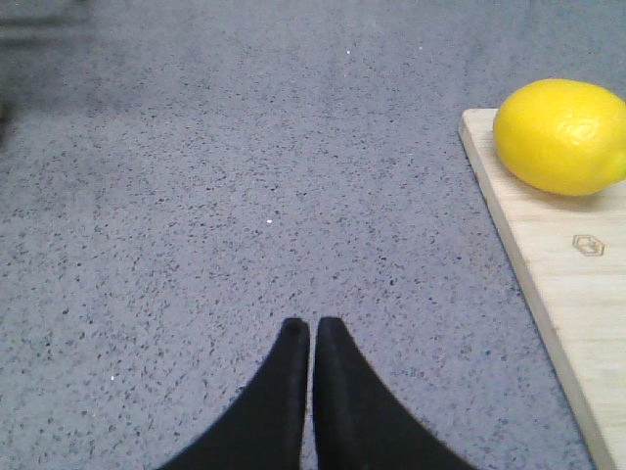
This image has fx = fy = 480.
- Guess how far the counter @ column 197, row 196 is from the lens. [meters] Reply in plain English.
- 0.329 metres.
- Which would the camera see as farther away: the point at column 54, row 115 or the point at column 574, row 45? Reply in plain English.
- Looks like the point at column 574, row 45.
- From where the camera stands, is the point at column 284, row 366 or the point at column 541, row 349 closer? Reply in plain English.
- Looks like the point at column 284, row 366.
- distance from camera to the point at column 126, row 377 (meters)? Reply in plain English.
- Somewhere near 0.241 metres.
